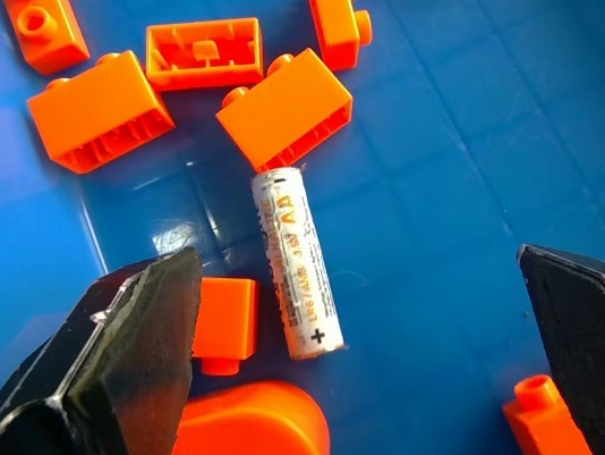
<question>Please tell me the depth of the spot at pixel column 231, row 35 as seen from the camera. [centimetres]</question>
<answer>12.8 centimetres, roughly.</answer>
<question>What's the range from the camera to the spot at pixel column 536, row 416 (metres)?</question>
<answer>It's roughly 0.104 metres from the lens.</answer>
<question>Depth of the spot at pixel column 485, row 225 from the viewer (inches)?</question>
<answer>The spot at pixel column 485, row 225 sits about 4.9 inches away.</answer>
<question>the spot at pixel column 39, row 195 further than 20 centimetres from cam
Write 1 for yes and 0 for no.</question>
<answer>0</answer>
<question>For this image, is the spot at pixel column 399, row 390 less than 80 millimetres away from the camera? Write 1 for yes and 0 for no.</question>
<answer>0</answer>
